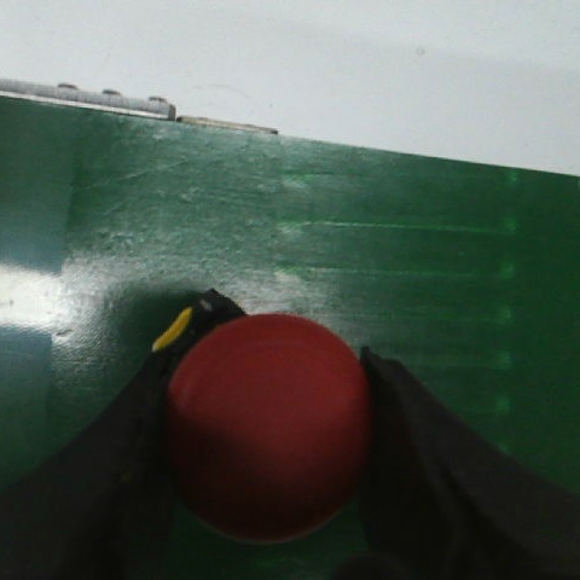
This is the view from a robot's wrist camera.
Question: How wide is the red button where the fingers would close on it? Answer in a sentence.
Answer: From the image, the width of the red button is estimated at 3.7 cm.

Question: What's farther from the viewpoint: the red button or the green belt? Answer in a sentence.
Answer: Of the red button and the green belt, the more remote from the camera is the green belt.

